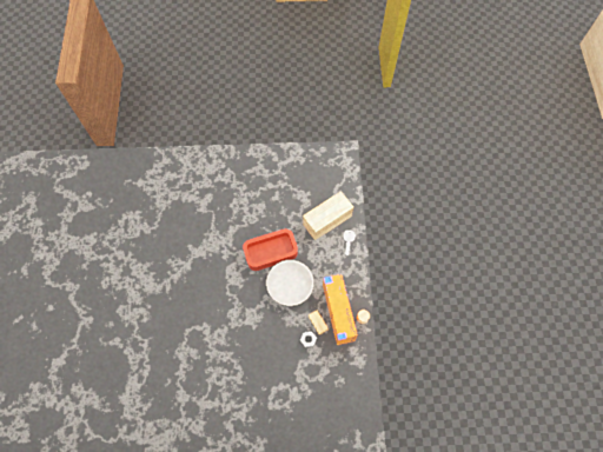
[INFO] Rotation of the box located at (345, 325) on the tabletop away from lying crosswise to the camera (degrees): 78
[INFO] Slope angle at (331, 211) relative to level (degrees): 1
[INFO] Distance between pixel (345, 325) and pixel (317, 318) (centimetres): 6.7
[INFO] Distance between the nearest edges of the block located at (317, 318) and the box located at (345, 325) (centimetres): 1.0
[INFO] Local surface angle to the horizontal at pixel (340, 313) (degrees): 0
